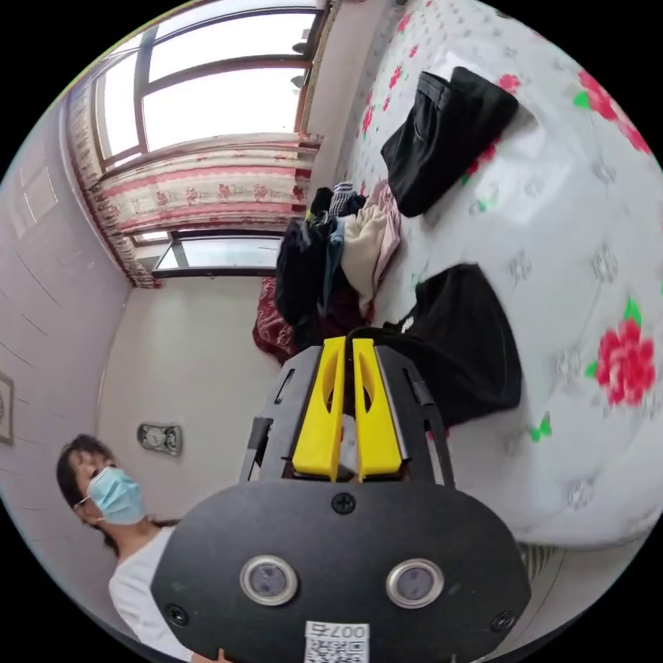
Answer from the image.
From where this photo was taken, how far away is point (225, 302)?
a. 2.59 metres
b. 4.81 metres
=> a
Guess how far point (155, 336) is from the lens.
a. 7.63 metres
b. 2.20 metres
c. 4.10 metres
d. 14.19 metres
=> b
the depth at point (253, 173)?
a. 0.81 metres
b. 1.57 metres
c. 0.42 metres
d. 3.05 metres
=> b
